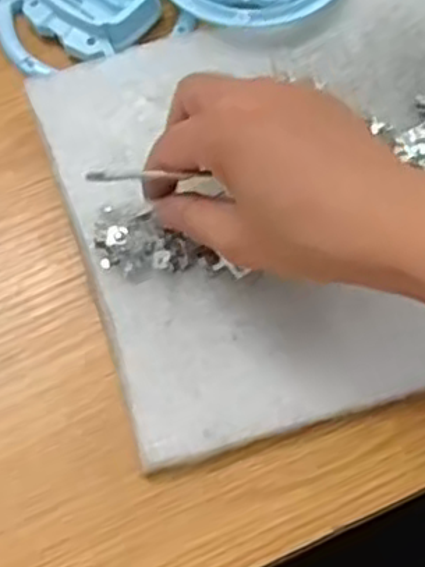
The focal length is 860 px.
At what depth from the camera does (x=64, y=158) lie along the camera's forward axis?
1.327ft

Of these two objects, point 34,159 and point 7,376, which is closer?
point 7,376

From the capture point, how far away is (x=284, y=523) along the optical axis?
339 mm

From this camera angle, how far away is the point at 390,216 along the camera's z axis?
298 millimetres

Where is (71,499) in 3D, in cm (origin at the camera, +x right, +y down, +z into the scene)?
(-5.7, 8.7, 34.4)

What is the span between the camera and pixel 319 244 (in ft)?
0.987

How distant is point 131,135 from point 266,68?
0.075m

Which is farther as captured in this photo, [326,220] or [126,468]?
[126,468]

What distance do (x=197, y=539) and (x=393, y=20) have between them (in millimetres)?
269

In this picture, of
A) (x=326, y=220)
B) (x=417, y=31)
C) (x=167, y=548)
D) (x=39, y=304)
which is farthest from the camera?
(x=417, y=31)

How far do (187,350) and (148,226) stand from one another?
60 mm

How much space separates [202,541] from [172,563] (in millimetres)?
15

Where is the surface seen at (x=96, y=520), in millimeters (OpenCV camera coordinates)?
(-46, 94, 340)

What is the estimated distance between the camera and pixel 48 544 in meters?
0.337

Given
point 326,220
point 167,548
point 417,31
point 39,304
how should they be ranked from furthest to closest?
1. point 417,31
2. point 39,304
3. point 167,548
4. point 326,220

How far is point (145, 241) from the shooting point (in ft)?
1.254

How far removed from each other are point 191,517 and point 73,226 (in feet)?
0.468

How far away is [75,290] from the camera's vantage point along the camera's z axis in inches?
15.20

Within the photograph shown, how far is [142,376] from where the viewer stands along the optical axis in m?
0.357

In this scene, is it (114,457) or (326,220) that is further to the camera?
(114,457)

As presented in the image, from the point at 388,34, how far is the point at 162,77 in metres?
0.113

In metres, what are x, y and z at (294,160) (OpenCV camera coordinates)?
(0.028, -0.042, 0.301)

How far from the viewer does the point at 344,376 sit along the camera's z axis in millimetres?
360
